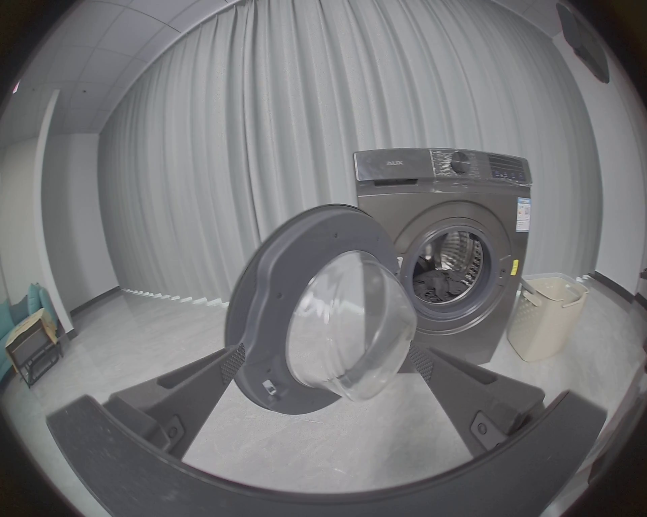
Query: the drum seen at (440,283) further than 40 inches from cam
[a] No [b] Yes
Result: a
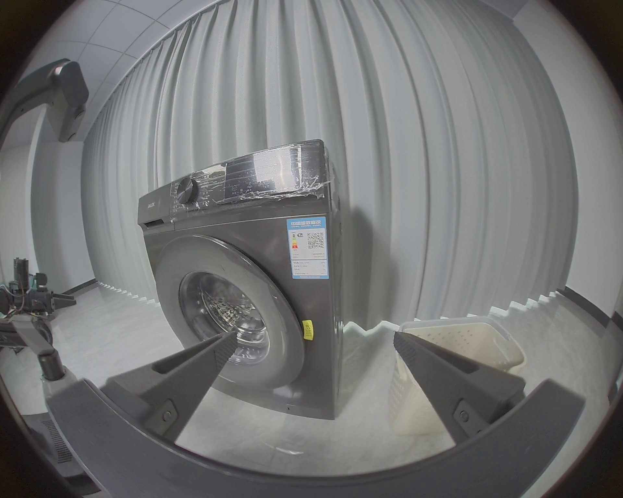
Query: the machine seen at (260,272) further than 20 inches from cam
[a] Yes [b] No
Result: b
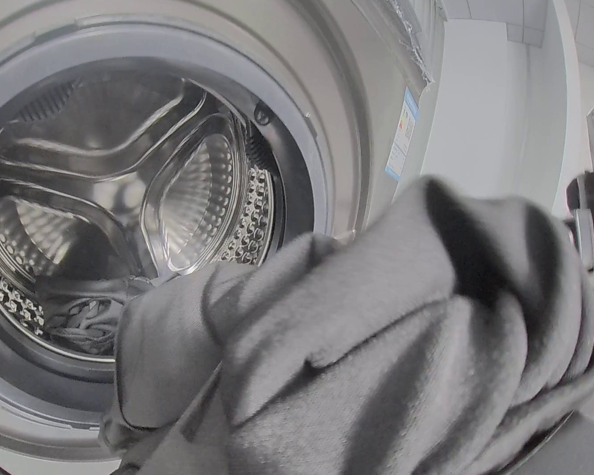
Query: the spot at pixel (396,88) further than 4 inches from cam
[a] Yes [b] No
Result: a
